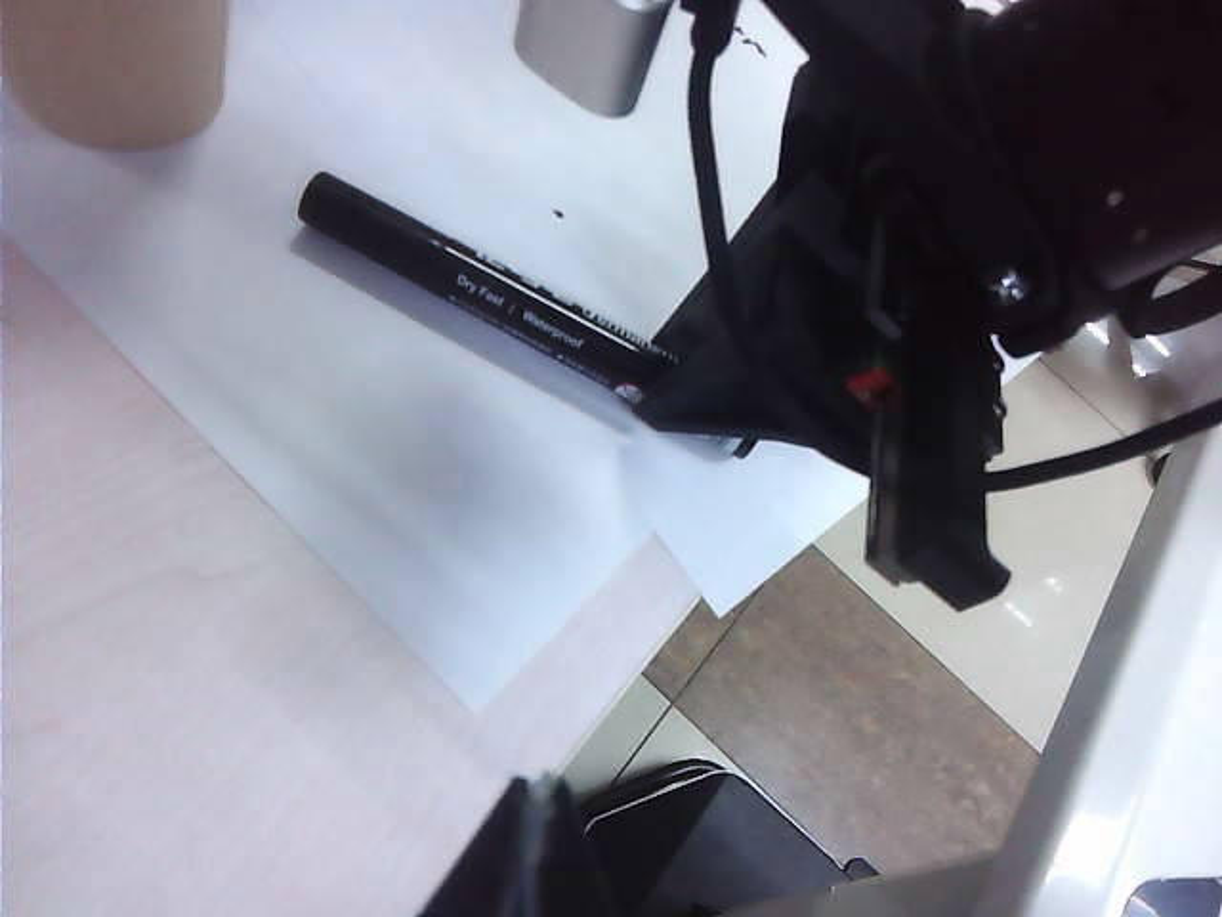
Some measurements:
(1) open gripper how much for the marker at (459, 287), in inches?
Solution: Roughly 0.5 inches.
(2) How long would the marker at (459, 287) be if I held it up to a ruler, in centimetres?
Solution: Roughly 10.3 centimetres.
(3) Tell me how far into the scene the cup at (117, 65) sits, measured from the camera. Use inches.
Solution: Roughly 7.9 inches.
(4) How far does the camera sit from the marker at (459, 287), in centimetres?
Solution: Roughly 23.3 centimetres.
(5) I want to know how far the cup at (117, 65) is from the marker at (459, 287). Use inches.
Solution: Roughly 3.6 inches.
